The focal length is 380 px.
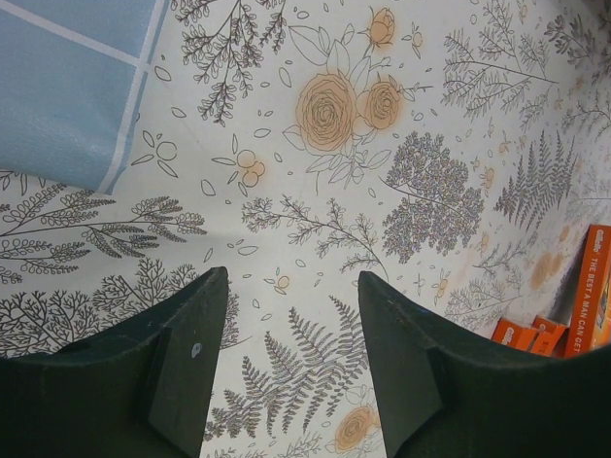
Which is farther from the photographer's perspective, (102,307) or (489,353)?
(102,307)

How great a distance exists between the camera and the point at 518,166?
13.18 inches

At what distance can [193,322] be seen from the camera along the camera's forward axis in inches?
4.00

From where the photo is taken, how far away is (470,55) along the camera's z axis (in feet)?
0.831

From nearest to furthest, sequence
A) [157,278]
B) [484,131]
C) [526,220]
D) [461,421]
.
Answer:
[461,421] < [157,278] < [484,131] < [526,220]

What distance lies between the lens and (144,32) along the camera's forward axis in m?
0.125

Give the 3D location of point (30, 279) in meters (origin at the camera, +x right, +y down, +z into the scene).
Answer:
(-0.102, 0.019, 0.137)

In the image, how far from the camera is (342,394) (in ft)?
0.896

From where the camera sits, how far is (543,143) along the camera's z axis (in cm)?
35.2

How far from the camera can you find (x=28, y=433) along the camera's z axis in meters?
0.044

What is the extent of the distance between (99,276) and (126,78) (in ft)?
0.256

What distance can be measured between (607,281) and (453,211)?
33.5 centimetres

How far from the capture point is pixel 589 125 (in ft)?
1.319

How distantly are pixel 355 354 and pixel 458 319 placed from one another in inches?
5.18

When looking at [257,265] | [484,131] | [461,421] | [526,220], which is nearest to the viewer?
[461,421]

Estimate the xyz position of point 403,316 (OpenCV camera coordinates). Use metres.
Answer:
(0.024, 0.022, 0.095)

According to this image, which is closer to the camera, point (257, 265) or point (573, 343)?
point (257, 265)

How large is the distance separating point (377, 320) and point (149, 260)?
10.1 cm

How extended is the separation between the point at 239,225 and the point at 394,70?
12.5 centimetres

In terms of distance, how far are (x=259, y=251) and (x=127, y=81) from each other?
0.100 meters

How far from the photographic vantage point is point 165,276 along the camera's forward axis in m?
0.168

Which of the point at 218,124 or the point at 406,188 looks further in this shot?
the point at 406,188

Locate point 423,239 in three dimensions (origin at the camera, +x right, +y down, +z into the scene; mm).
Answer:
(85, 8, 279)
